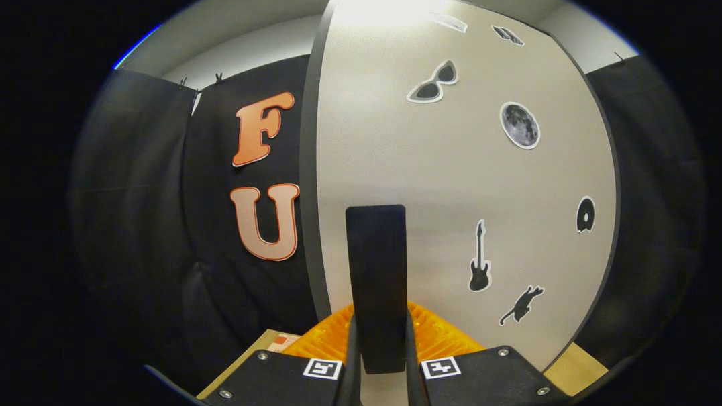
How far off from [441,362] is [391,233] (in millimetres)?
80

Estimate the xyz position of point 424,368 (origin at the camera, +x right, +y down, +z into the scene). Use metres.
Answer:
(0.023, 0.075, 0.060)

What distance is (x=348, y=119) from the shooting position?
0.148m

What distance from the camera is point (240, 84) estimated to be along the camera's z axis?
0.906m

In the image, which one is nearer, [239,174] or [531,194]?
[531,194]

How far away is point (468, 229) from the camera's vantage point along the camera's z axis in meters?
0.148

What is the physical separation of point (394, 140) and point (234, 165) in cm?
97.8

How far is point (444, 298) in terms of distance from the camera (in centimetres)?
15.0

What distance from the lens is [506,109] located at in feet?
0.464

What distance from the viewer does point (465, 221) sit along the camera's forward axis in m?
0.147

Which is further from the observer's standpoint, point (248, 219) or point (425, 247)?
point (248, 219)

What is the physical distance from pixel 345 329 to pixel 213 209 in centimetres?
107.7

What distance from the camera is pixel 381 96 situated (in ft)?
0.480

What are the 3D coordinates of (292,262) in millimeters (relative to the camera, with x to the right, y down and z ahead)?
(-287, 277, 844)

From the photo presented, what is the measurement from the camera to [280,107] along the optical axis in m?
0.858

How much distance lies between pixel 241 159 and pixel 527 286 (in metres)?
1.068

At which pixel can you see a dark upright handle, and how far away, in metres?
(376, 276), 0.116 metres

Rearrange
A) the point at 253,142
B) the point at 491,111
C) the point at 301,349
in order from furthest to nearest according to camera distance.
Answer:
the point at 253,142
the point at 491,111
the point at 301,349

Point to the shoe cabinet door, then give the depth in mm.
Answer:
(455, 182), 147 mm
